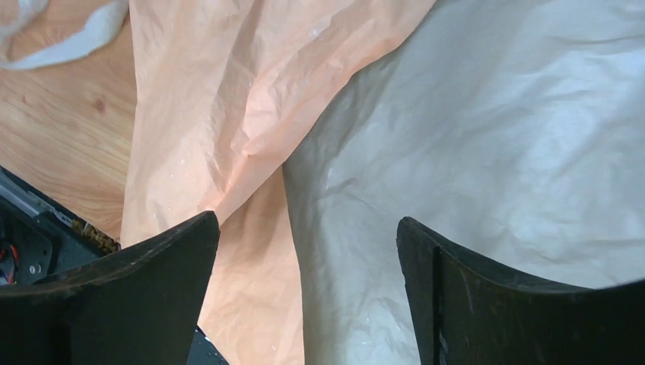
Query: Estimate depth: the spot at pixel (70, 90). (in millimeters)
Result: Roughly 336 millimeters.
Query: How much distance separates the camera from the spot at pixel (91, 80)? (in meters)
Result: Approximately 0.323 meters.
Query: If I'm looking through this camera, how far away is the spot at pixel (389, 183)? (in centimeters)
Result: It's 20.6 centimeters away.
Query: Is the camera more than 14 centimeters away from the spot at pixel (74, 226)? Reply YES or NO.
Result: YES.
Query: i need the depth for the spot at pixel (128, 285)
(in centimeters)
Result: Close to 8.1 centimeters.
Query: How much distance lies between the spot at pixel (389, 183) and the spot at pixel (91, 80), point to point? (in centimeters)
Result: Roughly 31.3 centimeters.
